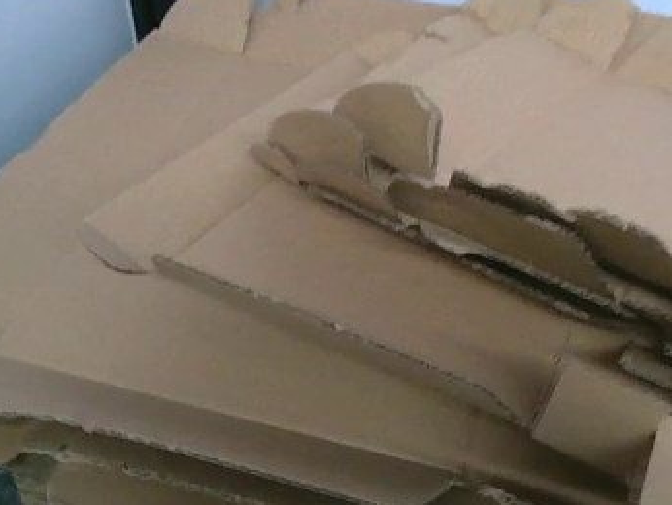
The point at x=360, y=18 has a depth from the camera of 45.3 cm.
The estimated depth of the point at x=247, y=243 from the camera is 27.3 cm.
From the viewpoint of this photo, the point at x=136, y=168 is 36.7 cm away.
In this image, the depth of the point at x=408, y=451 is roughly 22.3 cm.
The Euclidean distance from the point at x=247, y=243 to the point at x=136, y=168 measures 12.0 cm.
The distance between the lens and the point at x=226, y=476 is 23.0 cm.
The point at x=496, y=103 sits 30.6 cm from the camera.
